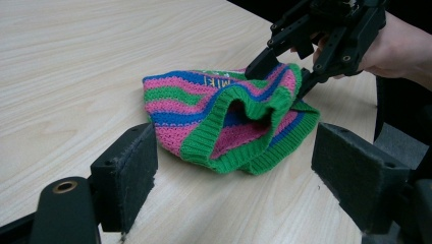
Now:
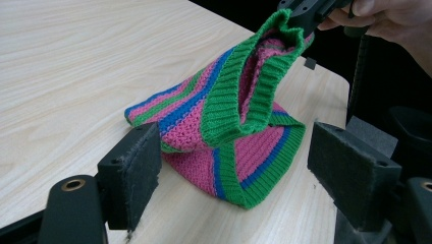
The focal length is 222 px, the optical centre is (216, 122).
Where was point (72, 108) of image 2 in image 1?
[120, 87]
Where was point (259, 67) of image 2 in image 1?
moved
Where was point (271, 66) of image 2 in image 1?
moved
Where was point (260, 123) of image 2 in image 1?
moved
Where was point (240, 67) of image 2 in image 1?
moved
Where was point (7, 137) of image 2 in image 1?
[68, 108]
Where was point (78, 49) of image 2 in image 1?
[122, 37]
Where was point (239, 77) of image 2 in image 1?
moved
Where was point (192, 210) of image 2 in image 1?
[227, 184]
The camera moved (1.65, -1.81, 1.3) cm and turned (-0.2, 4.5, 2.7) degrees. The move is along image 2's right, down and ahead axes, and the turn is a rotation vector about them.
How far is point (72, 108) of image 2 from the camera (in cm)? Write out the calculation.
Same point in image 1: (120, 87)
Lens distortion: small
Without the rotation = (120, 87) rotated by (0.2, -4.5, -2.7) degrees = (97, 90)
Disparity in x = 97 - 72 = 25 px
Pixels from centre = 97 - 216 = -119 px
Depth = (focal length · move right - pixels from centre · move ahead) / disparity = (222 · 1.65 - (-119) · 1.3) / 25 = (366.3 - (-154.7)) / 25 = 521 / 25 = 20.8 cm
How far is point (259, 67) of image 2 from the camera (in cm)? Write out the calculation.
Same point in image 1: it moved, so can't triangulate
Estimated depth ≈ 14.0 cm
